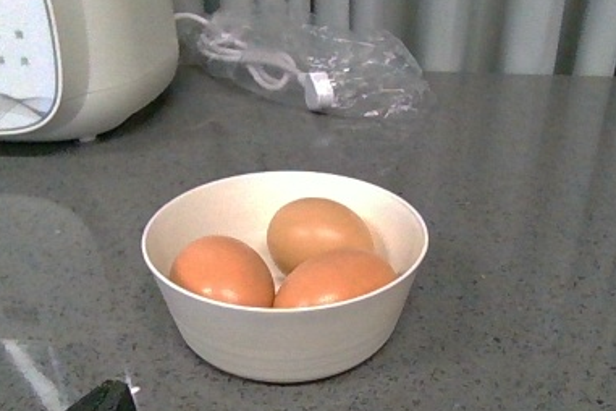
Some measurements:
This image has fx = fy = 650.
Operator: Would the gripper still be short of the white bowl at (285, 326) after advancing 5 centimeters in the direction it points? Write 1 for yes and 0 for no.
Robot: 1
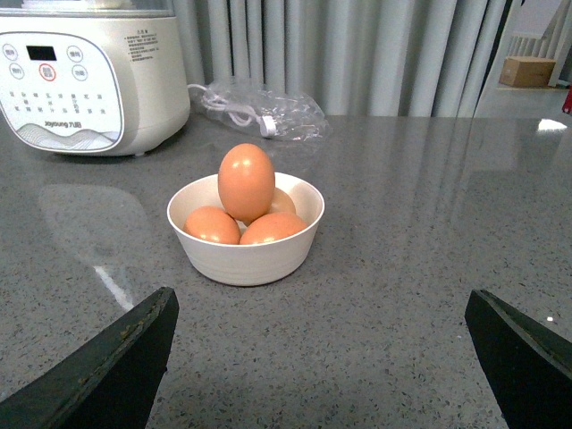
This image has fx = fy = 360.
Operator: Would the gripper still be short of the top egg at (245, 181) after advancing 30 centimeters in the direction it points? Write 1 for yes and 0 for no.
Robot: 0
